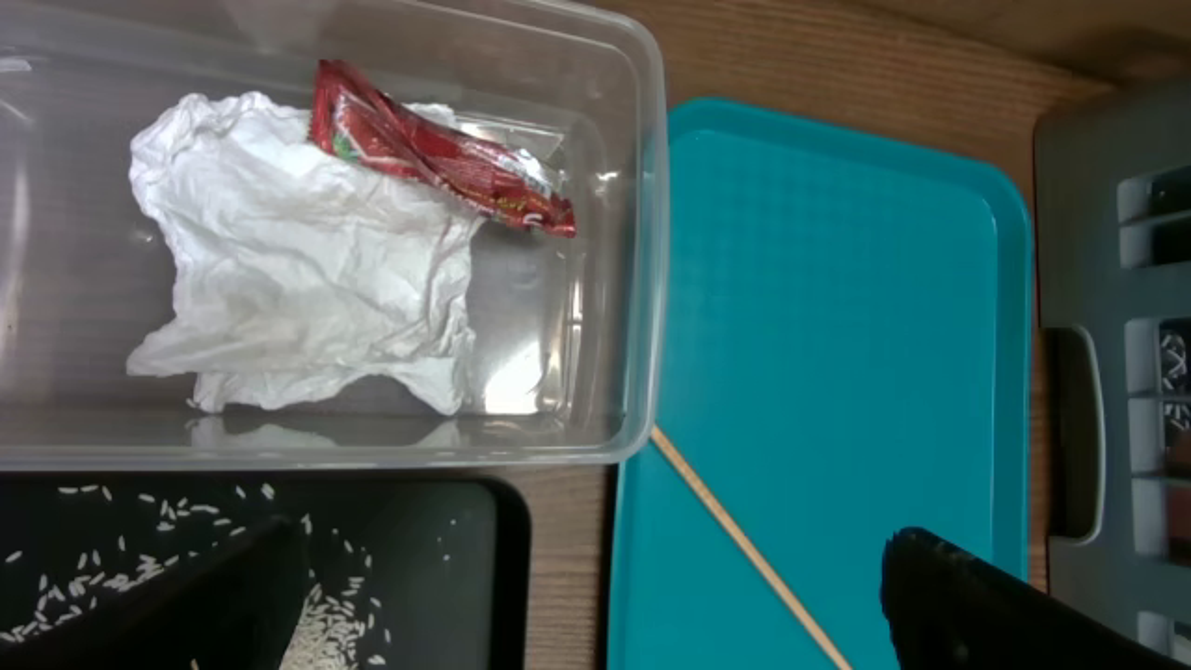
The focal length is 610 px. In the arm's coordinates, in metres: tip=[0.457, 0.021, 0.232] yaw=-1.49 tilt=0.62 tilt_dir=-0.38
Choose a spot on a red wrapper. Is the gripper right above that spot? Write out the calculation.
Red wrapper: pixel (365, 129)
Where the gripper would land: (470, 450)
Gap right in the picture ≈ -0.050 m
Gap up in the picture ≈ 0.147 m
Picture right, in the arm's axes = (cos(yaw), sin(yaw)) = (cos(-1.49), sin(-1.49)) = (0.081, -0.997)
Picture up, in the arm's axes = (-sin(yaw), cos(yaw)) = (0.997, 0.081)
Move = gap right × picture right + gap up × picture up = -0.050 × (0.081, -0.997) + 0.147 × (0.997, 0.081) = (0.143, 0.062) m
New position = tip + move = (0.457, 0.021) + (0.143, 0.062) = (0.600, 0.083) m
Distance to move = √(0.143² + 0.062²) = 0.156 m
Lined up (within 0.02 m)? 0.156 ≥ 0.02, so no
